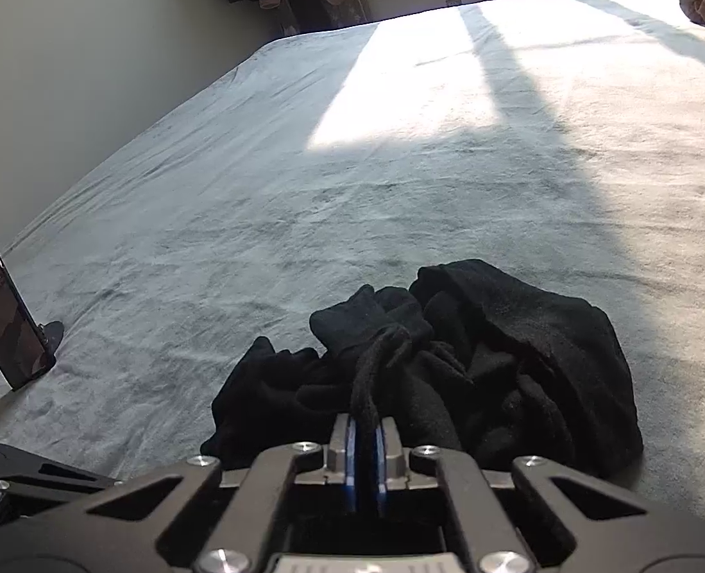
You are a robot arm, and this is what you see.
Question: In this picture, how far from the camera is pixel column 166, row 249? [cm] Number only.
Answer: 54.6

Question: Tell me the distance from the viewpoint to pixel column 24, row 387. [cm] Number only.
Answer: 43.2

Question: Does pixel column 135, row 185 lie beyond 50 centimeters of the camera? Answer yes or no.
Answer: yes

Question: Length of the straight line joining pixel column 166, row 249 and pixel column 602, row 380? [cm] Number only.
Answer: 49.9

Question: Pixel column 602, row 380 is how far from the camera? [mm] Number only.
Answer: 189

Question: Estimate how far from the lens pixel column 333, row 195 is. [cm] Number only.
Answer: 48.9

